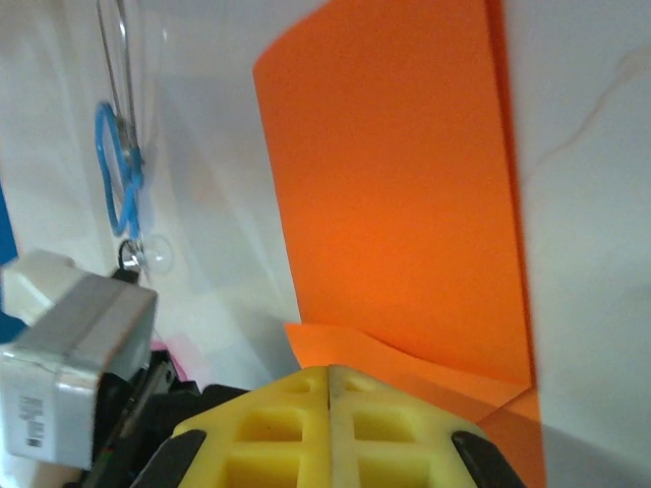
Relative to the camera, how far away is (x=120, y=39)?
34.3 centimetres

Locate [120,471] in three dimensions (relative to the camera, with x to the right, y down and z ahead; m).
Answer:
(-0.068, 0.076, 0.133)

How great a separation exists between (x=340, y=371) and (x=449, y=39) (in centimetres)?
7.9

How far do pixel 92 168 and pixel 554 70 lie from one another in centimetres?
73.1

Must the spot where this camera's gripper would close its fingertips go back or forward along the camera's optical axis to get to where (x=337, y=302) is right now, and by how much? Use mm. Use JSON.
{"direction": "forward", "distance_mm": 55}

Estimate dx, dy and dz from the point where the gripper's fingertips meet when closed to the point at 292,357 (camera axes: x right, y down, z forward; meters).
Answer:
(-0.016, 0.020, 0.095)

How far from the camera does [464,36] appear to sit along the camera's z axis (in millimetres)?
88

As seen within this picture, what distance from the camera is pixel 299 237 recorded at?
163mm

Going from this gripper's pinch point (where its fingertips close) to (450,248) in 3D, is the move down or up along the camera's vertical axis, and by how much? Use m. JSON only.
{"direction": "up", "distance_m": 0.032}

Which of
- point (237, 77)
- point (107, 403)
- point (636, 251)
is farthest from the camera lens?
point (237, 77)

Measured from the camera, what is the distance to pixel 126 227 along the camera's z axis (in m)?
0.437

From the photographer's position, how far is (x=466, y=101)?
0.091 metres

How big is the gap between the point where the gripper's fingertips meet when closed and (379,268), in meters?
0.044

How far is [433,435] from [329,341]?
0.095 m

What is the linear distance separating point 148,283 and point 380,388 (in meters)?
0.436

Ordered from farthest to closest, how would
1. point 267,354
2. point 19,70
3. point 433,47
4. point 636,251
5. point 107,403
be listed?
point 19,70
point 267,354
point 107,403
point 433,47
point 636,251

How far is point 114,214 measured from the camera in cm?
50.2

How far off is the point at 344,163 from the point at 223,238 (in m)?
0.123

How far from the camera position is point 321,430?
6.4cm

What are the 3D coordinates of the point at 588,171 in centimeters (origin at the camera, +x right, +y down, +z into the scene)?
(4.9, -1.4, 7.4)

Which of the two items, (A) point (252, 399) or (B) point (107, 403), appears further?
(B) point (107, 403)

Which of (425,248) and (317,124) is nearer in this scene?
(425,248)

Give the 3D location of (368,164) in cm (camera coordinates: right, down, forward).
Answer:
(1.4, -2.4, 12.1)

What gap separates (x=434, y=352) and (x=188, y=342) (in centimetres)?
28.5

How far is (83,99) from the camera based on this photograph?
2.000 ft

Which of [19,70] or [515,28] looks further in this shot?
[19,70]

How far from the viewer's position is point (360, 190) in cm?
12.6
